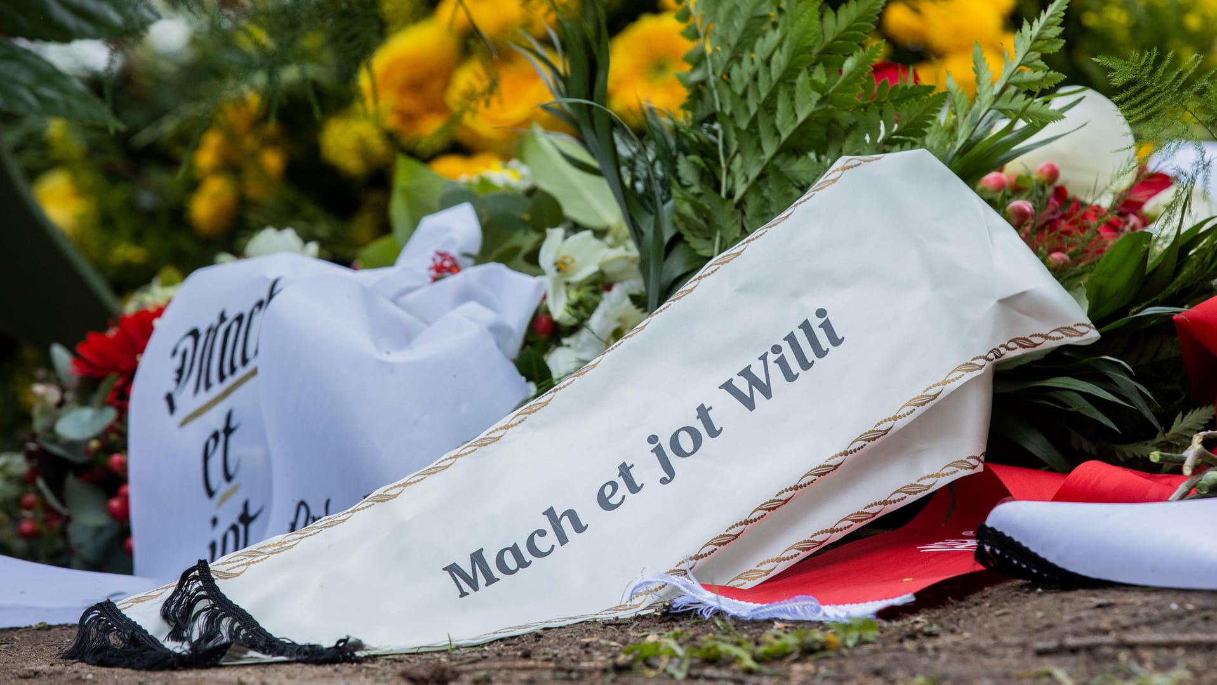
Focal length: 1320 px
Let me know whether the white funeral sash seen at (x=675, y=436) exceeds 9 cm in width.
yep
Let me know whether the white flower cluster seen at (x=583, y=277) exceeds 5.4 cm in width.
yep
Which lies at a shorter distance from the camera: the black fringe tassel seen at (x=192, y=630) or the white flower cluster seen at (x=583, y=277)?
The black fringe tassel is nearer.
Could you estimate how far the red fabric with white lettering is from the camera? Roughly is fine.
Somewhere near 86 cm.
